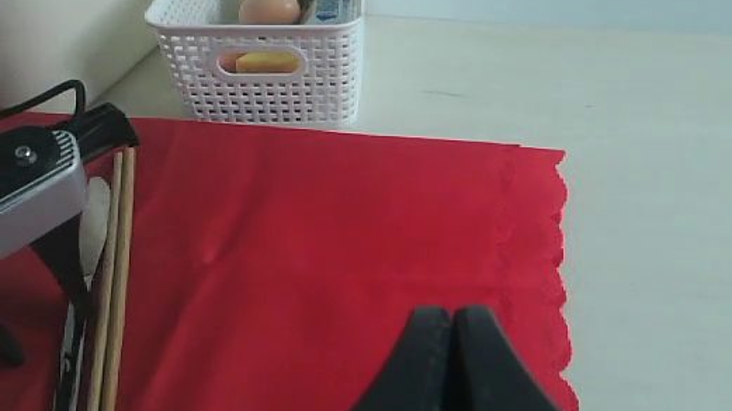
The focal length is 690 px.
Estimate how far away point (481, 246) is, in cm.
42.0
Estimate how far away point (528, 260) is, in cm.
41.3
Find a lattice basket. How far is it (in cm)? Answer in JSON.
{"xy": [191, 52], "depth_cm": 47.9}
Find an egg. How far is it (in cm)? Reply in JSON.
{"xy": [267, 6], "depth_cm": 57.7}
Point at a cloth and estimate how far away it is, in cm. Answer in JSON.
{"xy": [288, 247], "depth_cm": 41.7}
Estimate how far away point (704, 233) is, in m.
0.444
